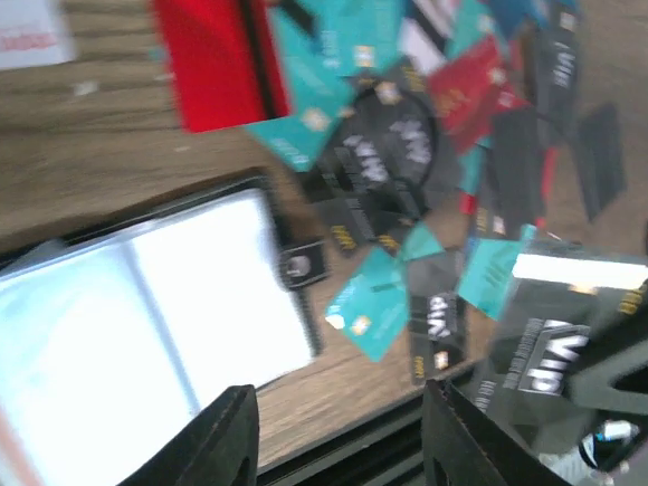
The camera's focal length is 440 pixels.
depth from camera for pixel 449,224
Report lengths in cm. 28.3 cm
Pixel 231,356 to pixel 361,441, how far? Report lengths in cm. 11.8 cm
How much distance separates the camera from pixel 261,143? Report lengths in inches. 8.5 in
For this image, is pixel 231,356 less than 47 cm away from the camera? yes
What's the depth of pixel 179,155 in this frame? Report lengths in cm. 19.6 cm
